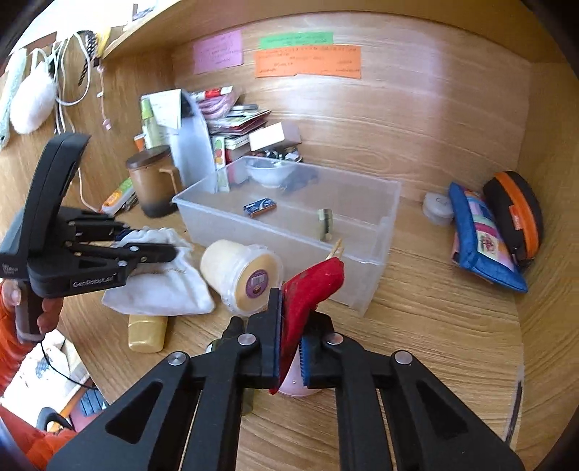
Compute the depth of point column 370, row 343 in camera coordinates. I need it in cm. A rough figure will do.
18 centimetres
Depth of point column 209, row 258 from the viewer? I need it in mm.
210 millimetres
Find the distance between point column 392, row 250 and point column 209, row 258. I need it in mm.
230 millimetres
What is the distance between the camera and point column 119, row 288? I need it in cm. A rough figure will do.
16 centimetres
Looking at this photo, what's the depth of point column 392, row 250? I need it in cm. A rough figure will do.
28 centimetres
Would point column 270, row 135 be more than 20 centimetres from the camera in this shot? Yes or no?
yes
